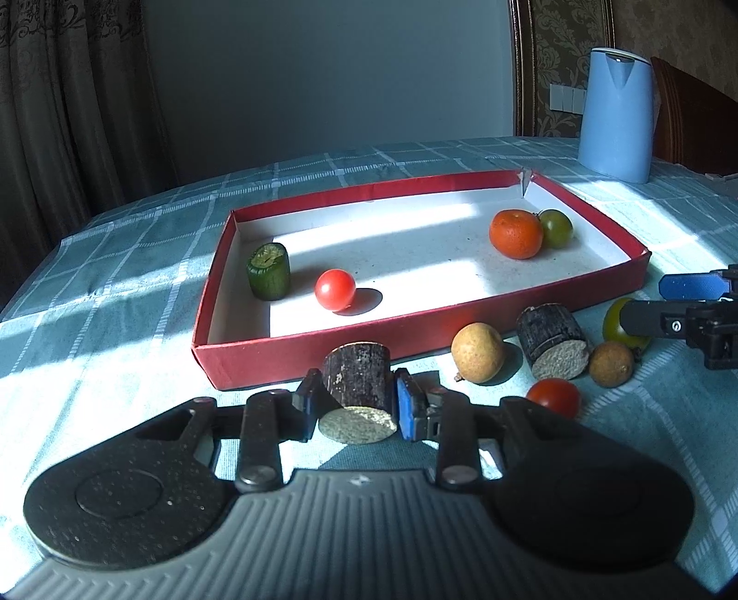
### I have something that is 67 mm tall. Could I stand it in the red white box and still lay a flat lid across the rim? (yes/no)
no

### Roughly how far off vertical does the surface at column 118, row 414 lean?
90 deg

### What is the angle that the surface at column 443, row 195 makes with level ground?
66 deg

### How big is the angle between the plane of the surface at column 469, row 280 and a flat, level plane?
2 deg

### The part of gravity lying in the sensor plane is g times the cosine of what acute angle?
37 deg

